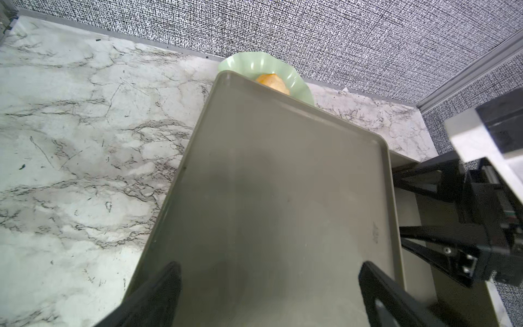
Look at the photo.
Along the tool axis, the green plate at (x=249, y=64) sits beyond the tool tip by 41 centimeters.
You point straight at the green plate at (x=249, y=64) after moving 4 centimeters to the left and 9 centimeters up.
